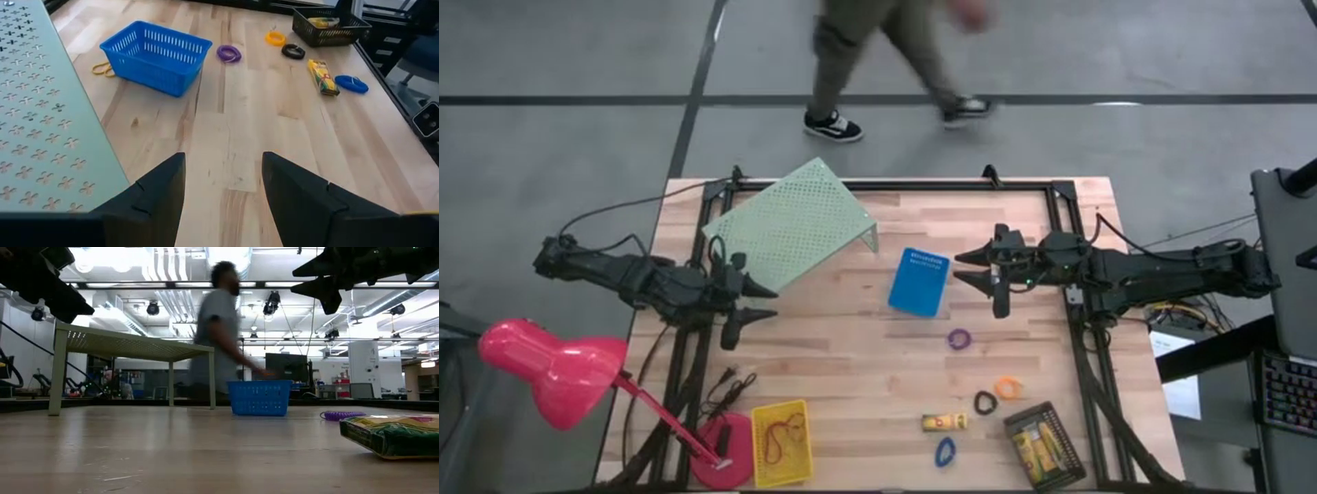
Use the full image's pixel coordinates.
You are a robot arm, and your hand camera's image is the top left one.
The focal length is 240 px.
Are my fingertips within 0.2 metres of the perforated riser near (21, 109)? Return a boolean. true
